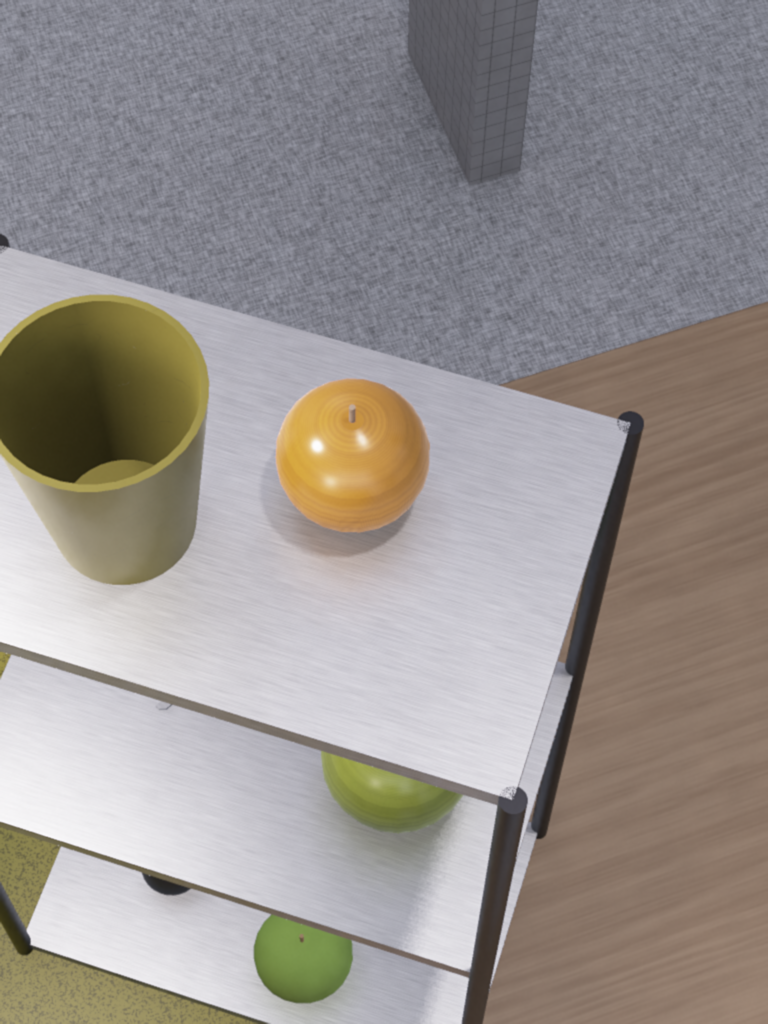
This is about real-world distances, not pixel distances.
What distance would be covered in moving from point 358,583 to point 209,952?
538 mm

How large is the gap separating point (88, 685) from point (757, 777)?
492 mm

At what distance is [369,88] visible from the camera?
2.790 m

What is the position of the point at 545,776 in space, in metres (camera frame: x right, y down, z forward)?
(0.097, 0.159, 1.254)

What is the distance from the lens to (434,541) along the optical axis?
2.792 feet

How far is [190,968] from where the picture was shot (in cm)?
130.4

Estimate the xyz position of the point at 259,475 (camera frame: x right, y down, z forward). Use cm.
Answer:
(-5.2, -1.5, 86.4)

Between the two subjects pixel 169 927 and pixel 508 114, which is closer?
pixel 169 927

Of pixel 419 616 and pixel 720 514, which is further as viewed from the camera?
pixel 720 514

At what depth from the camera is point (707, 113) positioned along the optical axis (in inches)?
109.23

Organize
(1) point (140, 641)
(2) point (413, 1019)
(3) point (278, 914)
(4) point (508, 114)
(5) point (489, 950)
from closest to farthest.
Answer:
(1) point (140, 641)
(5) point (489, 950)
(3) point (278, 914)
(2) point (413, 1019)
(4) point (508, 114)

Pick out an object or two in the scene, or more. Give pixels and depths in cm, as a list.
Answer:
- cup (107, 425): 84.2 cm

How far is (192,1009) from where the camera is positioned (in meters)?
1.304

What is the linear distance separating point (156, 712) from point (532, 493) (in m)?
0.320

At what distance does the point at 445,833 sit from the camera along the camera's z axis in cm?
107.0

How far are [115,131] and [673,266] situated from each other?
0.753 meters

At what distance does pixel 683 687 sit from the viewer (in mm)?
1405

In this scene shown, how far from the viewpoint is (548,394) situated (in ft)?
4.946
